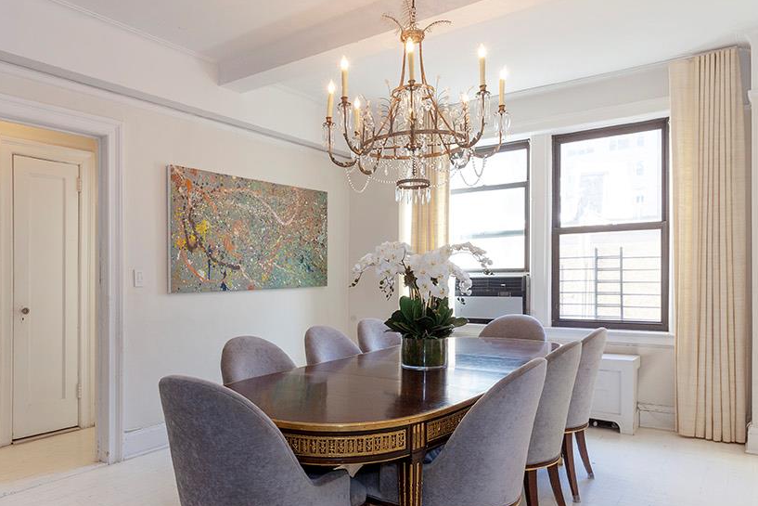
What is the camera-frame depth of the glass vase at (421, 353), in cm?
267.6
